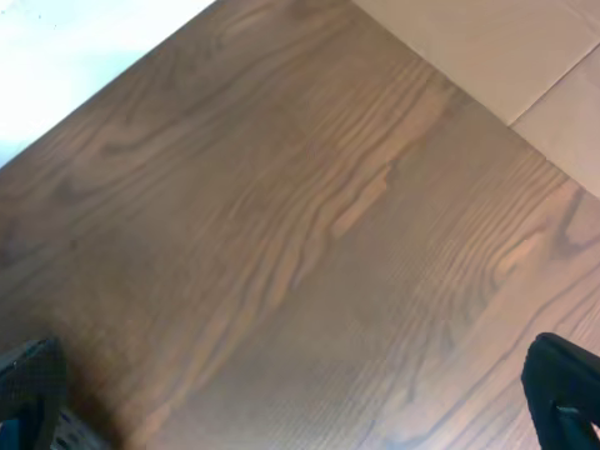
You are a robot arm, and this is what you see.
Q1. How far is the spot at pixel 384,273 from where the picture was taken? No need to be exact.
A1. about 19 inches

Q2. Work out how far the spot at pixel 313,370 is from the spot at pixel 384,273. No need to be exact.
A2. about 5 inches

Q3. the depth at the spot at pixel 21,301? No need to be exact.
A3. about 18 inches

Q4. Is the spot at pixel 313,370 nearer the camera than the spot at pixel 469,91, or is it the reverse?
A4. the spot at pixel 313,370

Q5. If I'm looking through this camera, how far away is the spot at pixel 410,244? No need to be exact.
A5. about 19 inches

Q6. distance from the spot at pixel 410,244 to the spot at pixel 41,273? No need to be exact.
A6. about 17 inches

Q7. Quick one: depth of the spot at pixel 41,273? No need to be exact.
A7. about 18 inches

Q8. What's the range from the camera to the spot at pixel 49,233? No need to be exact.
A8. about 19 inches

